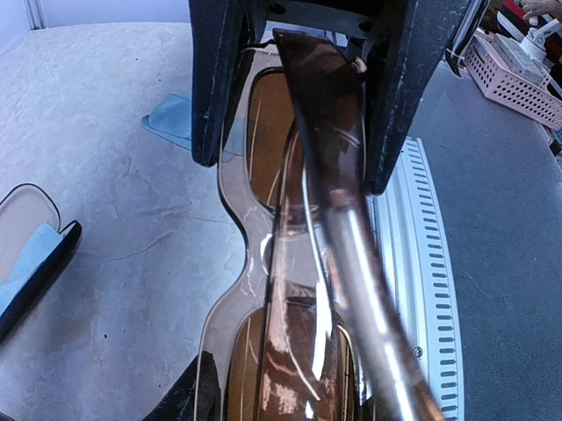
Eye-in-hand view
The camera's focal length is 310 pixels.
Query: Say the depth of the spot at (162, 110). Use meters. No need to be exact. Return JSON.
Result: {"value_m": 0.35}
Query: Estimate how far from the lens the spot at (425, 129) is. Use meters. No need to be exact. Return JSON.
Result: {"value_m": 0.41}
Query: How much distance separates the camera from the spot at (123, 172), in meters? No need to be exact. Return JSON.
Result: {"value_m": 0.29}
Query: What's the distance to the spot at (226, 113) from the camera position, in meters? No need to be exact. Return JSON.
Result: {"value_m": 0.08}
Query: Is the spot at (55, 30) further away from the camera than the spot at (125, 362)? Return JSON.
Result: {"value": true}
Query: Next, the distance between the spot at (125, 362) and the spot at (162, 110). Use meters. No need to be exact. Return JSON.
Result: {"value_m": 0.29}
Query: Can you tell how far the spot at (243, 404) is from the camera, in meters? No need to be exact. Return JSON.
Result: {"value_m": 0.07}
